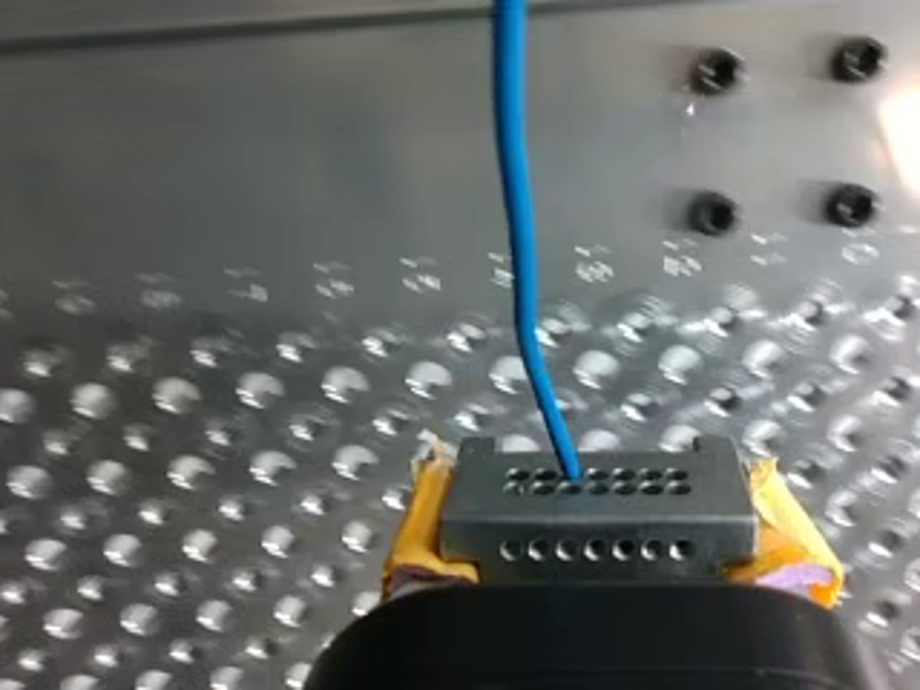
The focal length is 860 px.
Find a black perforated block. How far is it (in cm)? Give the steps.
Location: (602, 504)
Edges: (444, 510), (754, 510)
Apparent size = 754 − 444 = 310 px
Physical size ≈ 4.2 cm
Distance from the camera = focal length × physical size ÷ apparent size = 860 × 4.2 ÷ 310 = 11.7 cm
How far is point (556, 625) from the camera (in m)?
0.080
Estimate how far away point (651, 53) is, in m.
0.185
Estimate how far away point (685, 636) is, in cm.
7.9
